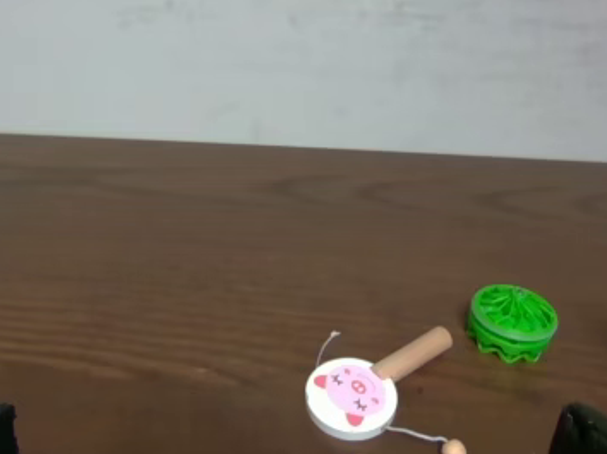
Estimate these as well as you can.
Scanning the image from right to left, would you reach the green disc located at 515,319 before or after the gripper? before
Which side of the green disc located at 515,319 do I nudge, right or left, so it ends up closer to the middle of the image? right
